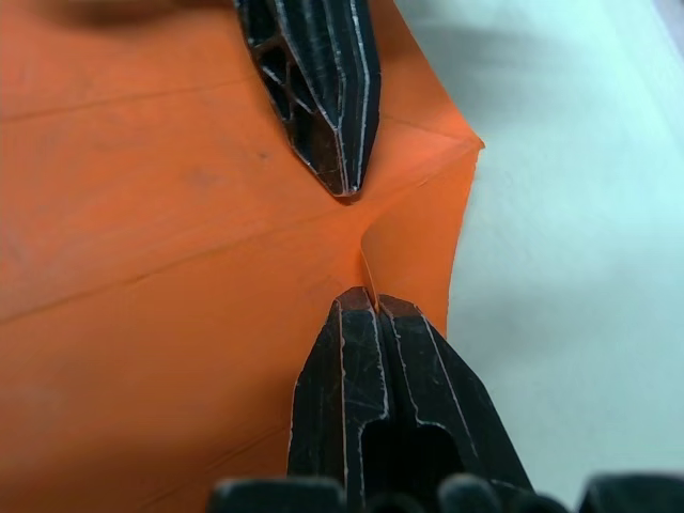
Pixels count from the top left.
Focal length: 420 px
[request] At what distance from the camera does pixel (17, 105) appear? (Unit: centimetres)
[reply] The depth is 9.1 cm.
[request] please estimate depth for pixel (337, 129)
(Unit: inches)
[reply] The camera is 3.8 in from pixel (337, 129).
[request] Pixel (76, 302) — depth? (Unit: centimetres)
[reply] Around 8.4 cm.
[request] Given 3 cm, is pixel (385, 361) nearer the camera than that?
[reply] No
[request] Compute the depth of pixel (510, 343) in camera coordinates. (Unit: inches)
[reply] Estimated at 5.0 in.
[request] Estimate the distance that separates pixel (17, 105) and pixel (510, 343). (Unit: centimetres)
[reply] Best guess: 14.1 cm.
